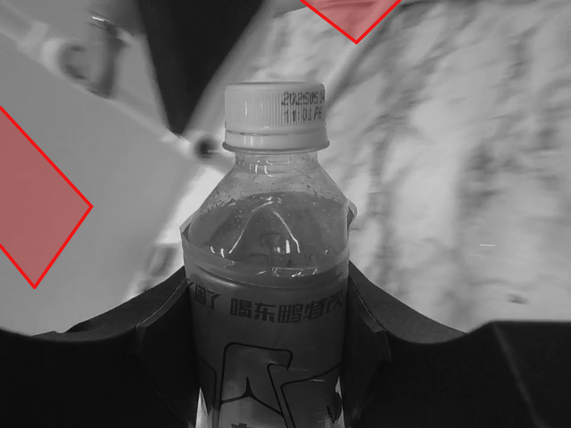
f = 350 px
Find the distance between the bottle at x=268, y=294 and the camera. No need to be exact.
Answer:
~4 inches
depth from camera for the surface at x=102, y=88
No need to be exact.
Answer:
~10 inches
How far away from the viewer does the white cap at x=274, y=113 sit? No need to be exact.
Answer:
~4 inches
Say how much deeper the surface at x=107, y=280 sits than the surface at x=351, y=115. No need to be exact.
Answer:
~5 inches
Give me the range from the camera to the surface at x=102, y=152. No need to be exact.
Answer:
~23 inches
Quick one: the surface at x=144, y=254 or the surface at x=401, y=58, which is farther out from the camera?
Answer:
The surface at x=144, y=254
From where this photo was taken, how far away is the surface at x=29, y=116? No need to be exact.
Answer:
~20 inches
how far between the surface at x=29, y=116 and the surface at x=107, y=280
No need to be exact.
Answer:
~12 inches
